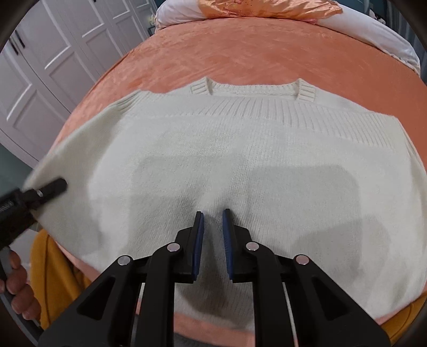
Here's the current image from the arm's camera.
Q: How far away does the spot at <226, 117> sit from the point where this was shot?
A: 6.8 inches
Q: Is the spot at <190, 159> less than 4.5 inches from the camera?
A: No
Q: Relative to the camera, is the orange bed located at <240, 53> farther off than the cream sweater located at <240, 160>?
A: Yes
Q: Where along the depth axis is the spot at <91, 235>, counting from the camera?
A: 5.4 inches
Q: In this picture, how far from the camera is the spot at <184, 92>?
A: 9.0 inches
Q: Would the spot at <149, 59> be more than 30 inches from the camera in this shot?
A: No
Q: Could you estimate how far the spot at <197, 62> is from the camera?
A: 12.0 inches
